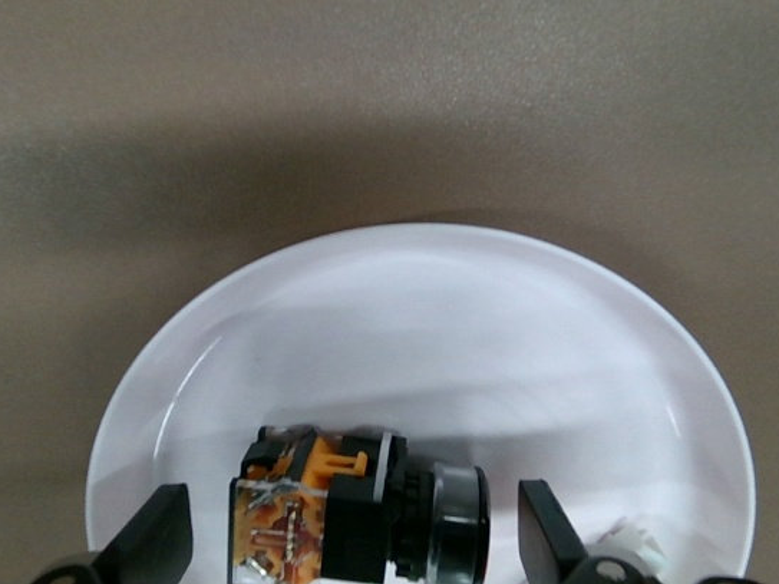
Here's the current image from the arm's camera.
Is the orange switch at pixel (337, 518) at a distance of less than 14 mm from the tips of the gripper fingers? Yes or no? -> no
